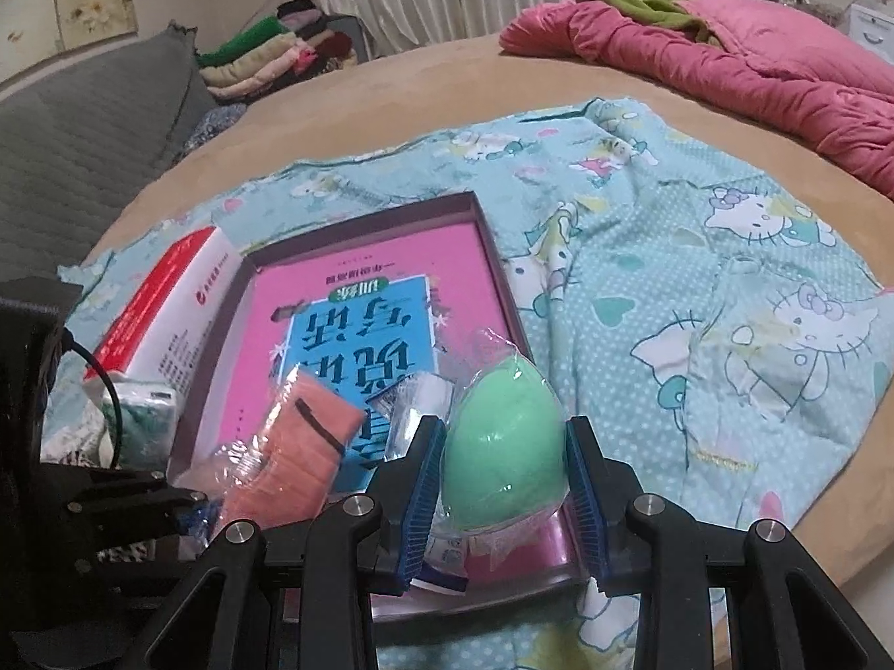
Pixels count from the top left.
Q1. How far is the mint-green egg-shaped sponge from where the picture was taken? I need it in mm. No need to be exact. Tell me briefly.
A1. 106 mm.

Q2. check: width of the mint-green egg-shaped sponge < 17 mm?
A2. no

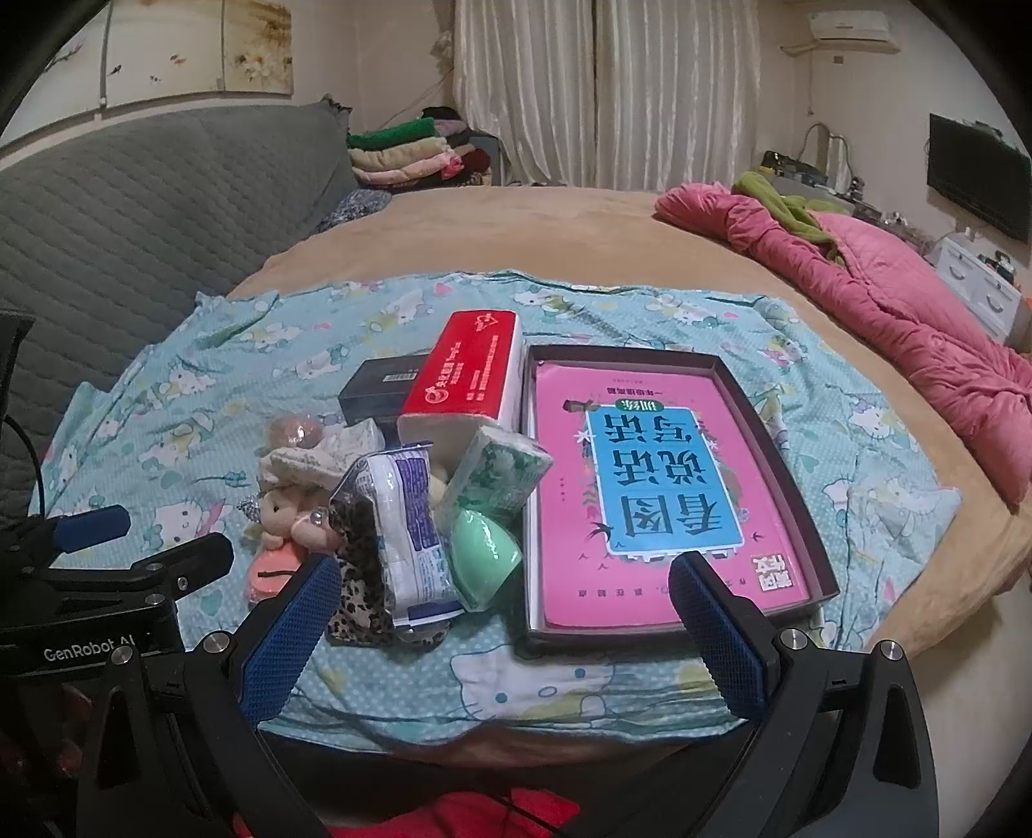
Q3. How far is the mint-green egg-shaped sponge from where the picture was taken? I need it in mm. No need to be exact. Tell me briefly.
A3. 223 mm.

